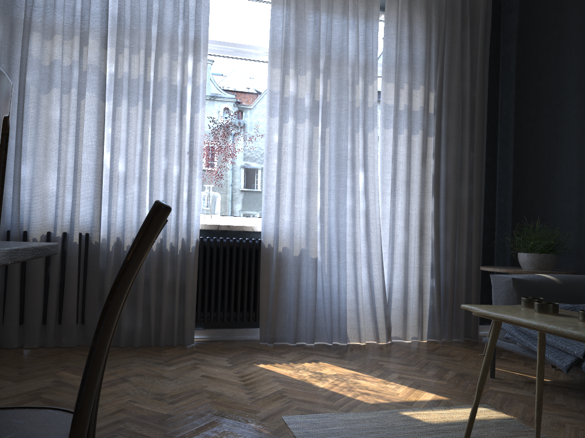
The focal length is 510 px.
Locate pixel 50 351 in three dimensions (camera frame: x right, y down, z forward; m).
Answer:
(-1.50, 0.77, 3.14)

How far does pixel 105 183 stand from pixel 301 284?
1.51 m

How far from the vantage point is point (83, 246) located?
332 cm

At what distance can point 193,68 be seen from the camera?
345 cm

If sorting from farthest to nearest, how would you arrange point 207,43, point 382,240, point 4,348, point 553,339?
point 382,240 > point 207,43 > point 4,348 > point 553,339

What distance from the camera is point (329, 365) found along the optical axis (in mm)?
3038

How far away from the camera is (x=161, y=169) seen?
343cm

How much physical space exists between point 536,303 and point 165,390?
5.58ft

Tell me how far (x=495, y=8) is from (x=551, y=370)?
3025 mm

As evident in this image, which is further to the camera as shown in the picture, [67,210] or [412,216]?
[412,216]

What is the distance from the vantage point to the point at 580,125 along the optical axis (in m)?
3.50

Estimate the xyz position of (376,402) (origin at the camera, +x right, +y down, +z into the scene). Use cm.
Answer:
(39, 83, 237)

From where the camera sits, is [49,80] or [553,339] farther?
[49,80]

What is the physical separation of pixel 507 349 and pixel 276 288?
60.9 inches

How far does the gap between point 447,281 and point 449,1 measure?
222 centimetres

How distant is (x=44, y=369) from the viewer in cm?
274

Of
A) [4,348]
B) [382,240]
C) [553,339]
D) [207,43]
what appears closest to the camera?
[553,339]

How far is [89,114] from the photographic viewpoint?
3340mm

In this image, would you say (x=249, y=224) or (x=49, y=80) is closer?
(x=49, y=80)

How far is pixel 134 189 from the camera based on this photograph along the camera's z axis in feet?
11.1

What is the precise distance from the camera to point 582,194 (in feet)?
11.3

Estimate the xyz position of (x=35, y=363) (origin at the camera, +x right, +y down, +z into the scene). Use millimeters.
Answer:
(-1443, 768, 2847)

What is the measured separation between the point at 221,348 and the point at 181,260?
0.65m
